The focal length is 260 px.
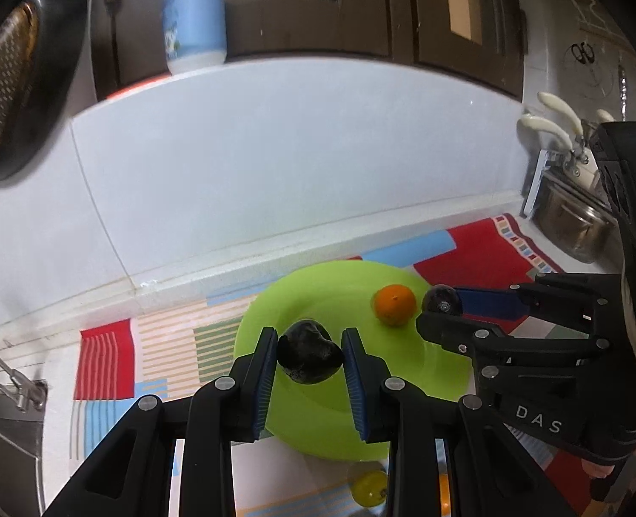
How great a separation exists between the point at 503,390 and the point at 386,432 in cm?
4.2

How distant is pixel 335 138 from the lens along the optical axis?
0.247 m

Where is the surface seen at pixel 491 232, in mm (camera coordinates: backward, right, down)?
(-380, 302, -48)

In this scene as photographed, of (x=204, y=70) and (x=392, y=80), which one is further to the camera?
(x=392, y=80)

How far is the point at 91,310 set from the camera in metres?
0.220

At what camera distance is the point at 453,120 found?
0.281 m

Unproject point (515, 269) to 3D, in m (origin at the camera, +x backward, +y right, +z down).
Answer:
(-0.316, 0.302, 0.013)

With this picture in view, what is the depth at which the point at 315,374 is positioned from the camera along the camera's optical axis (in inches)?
4.16

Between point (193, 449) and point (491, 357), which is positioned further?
point (491, 357)

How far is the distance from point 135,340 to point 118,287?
0.065 meters

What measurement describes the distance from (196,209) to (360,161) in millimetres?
179

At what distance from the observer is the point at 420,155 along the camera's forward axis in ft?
0.975

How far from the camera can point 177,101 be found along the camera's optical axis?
0.169 metres

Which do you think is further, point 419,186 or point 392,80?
point 419,186

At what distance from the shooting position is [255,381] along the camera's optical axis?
0.263 feet

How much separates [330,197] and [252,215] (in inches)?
3.46

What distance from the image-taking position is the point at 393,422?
0.217 feet
